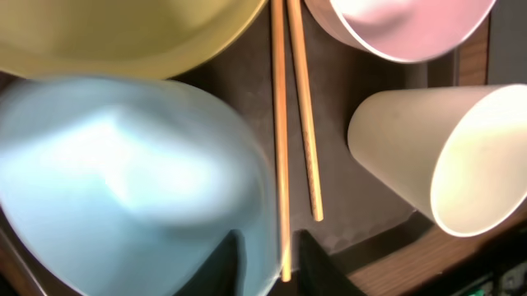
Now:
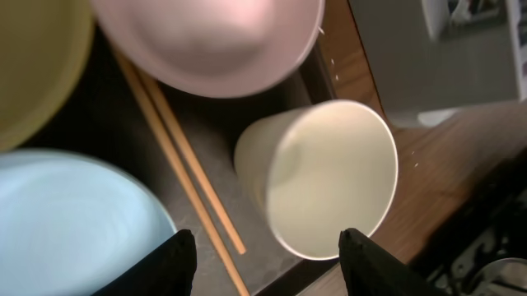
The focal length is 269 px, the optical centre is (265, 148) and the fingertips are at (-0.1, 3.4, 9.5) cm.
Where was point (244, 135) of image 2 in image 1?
[368, 104]
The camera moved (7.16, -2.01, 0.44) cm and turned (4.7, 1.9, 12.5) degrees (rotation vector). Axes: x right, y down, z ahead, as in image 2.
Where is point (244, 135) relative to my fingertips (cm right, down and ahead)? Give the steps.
Same point in image 1: (368, 104)
Lens distortion: small
Without the rotation = (368, 104) rotated by (-4.7, -1.9, -12.5) degrees = (347, 107)
Disparity in x = 347 - 244 = 103 px
Pixels from centre = 347 - 265 = 82 px
Depth = (focal length * move right - pixels from centre * move ahead) / disparity = (269 * 7.16 - 82 * 0.44) / 103 = (1926.04 - 36.08) / 103 = 1889.96 / 103 = 18.3 cm
Right of the camera = (x - centre x) * depth / focal length = (244 - 265) * 18.3 / 269 = -1.4 cm
Down from the camera = (y - centre y) * depth / focal length = (135 - 148) * 18.3 / 269 = -0.9 cm
From the fingertips = (right, down, depth) - fingertips = (-1.4, -0.9, 18.3) - (-0.1, 3.4, 9.5) = (-1.3, -4.3, 8.8) cm
If I closed now, would that point be between the fingertips? no
